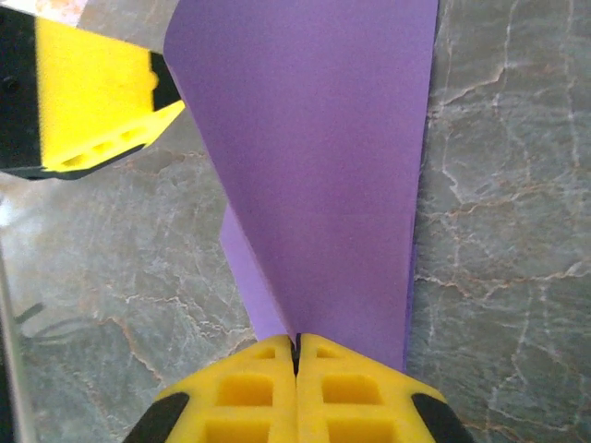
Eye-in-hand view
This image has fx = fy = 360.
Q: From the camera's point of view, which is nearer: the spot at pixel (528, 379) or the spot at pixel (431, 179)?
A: The spot at pixel (528, 379).
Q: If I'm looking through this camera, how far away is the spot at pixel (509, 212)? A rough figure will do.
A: 94 millimetres.
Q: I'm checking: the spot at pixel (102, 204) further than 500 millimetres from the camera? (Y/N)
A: N.
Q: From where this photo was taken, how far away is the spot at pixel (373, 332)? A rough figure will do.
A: 106 millimetres.
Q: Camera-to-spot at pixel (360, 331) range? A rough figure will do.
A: 108 millimetres.
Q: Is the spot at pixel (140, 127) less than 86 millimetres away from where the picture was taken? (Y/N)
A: N.
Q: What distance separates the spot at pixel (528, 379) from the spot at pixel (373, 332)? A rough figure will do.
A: 39 millimetres.
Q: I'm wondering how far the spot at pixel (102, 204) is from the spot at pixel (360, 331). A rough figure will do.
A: 232 millimetres.
